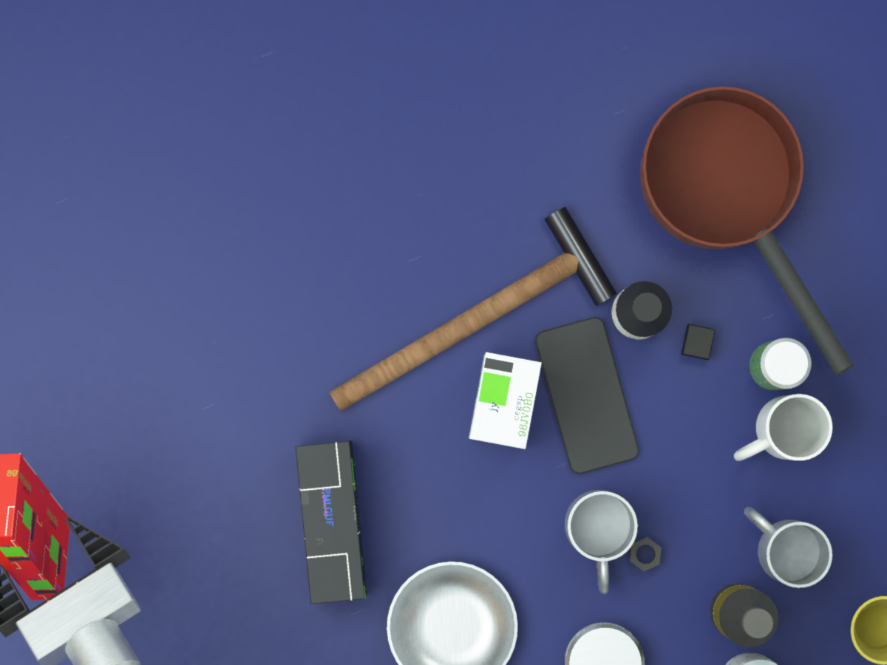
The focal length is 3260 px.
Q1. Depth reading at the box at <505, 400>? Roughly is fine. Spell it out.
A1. Three hundred thirty-eight centimetres

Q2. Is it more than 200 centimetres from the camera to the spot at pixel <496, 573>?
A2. Yep

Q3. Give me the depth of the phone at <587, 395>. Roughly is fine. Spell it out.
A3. Three hundred fifty-three centimetres

